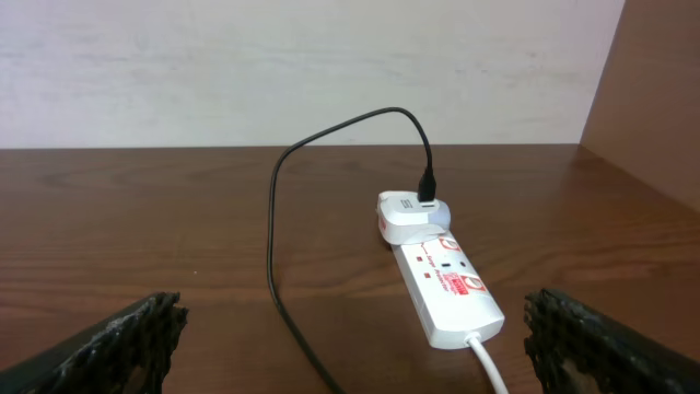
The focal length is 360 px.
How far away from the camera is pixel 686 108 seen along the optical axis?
0.490m

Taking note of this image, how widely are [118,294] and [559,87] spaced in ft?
2.368

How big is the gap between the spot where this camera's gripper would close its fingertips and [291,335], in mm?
207

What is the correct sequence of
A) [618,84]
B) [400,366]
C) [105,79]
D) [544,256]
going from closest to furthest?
[400,366]
[544,256]
[105,79]
[618,84]

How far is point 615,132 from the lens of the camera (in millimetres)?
606

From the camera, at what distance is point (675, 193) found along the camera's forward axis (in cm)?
49.5

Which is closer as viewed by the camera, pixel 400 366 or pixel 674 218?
pixel 400 366

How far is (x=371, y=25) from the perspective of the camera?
54.1 centimetres

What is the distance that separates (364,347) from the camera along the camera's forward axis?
0.273 m

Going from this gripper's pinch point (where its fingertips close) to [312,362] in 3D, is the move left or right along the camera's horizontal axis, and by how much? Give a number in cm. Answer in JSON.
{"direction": "left", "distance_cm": 2.5}

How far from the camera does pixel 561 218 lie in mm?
438

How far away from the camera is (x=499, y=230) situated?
1.359ft

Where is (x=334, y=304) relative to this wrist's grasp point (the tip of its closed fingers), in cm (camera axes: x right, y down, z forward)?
(-1.1, 6.1, 21.5)

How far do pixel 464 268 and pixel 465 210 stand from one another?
0.485 ft

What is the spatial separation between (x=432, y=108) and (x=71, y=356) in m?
0.618

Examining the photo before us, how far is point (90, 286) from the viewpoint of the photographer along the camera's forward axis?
322 mm

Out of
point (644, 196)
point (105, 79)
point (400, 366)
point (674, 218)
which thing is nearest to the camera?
point (400, 366)

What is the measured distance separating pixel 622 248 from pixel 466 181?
0.652 feet

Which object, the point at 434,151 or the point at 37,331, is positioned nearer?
the point at 37,331

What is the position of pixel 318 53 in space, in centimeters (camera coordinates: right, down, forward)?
(-4.3, -22.0, 54.9)

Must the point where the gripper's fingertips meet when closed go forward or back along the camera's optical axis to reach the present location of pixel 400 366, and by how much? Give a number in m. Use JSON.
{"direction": "forward", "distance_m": 0.166}

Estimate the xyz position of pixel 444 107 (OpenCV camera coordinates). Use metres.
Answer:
(0.172, -0.153, 0.622)

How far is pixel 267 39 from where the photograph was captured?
0.531m

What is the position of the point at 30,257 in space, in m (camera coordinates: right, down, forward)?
(-0.319, 0.063, 0.354)

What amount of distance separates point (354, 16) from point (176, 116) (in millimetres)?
320

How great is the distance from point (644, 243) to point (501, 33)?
0.371 m

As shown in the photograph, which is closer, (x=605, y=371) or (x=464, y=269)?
(x=605, y=371)
